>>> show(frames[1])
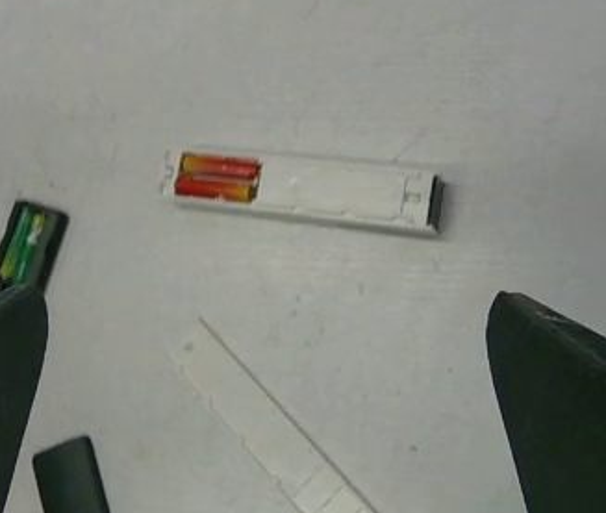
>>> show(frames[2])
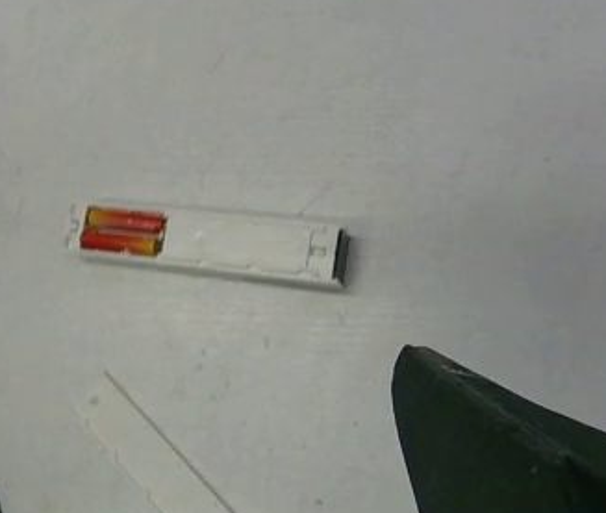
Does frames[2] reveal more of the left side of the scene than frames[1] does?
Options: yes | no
no
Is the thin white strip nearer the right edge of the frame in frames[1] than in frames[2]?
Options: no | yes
yes
